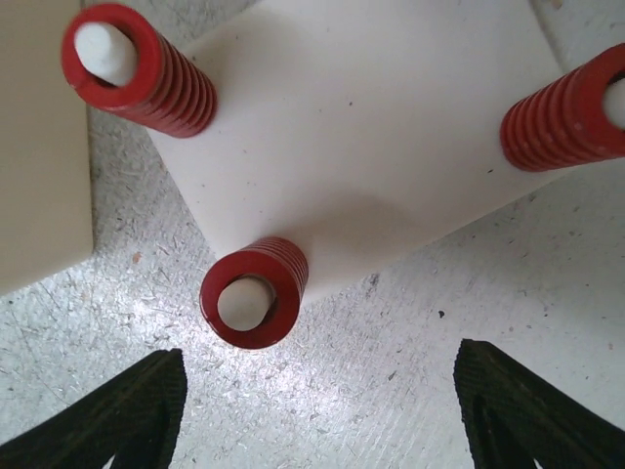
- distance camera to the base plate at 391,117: 16.3 cm
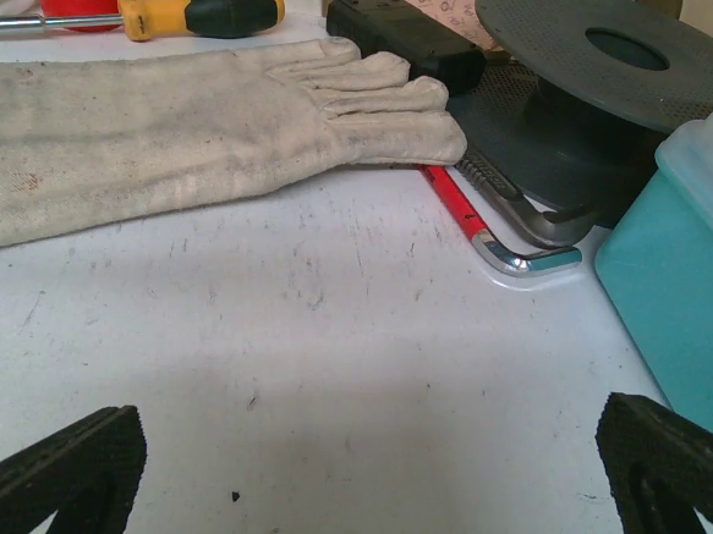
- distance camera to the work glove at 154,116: 23.9 cm
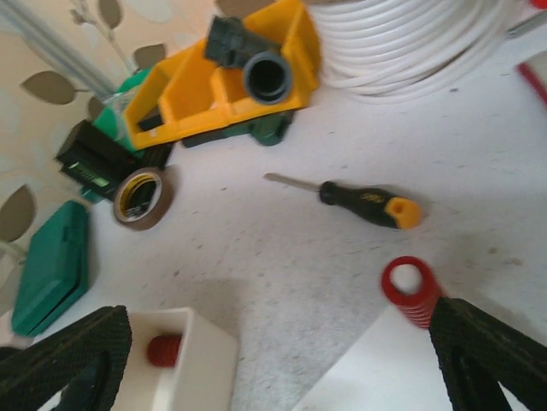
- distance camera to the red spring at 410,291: 18.0 cm
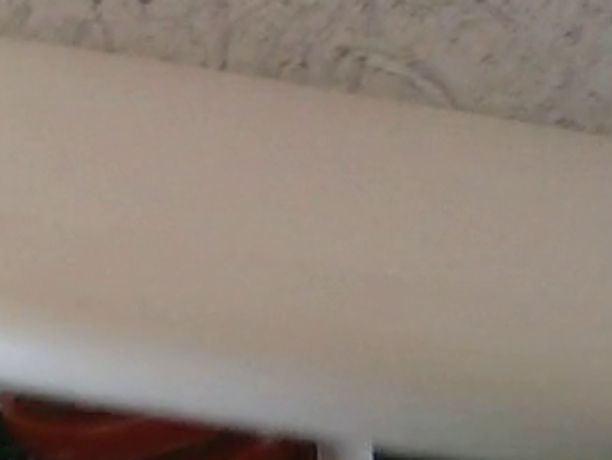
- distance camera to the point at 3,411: 8.6 cm
